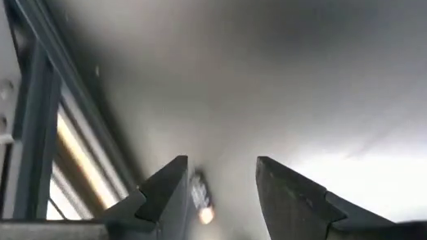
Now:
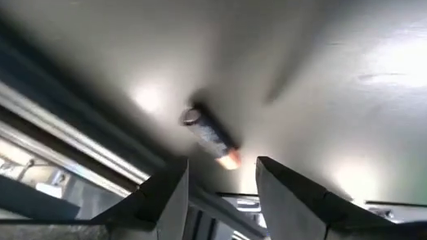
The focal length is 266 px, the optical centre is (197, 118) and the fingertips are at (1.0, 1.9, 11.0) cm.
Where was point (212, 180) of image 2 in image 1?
[186, 237]
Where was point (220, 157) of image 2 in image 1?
[204, 208]
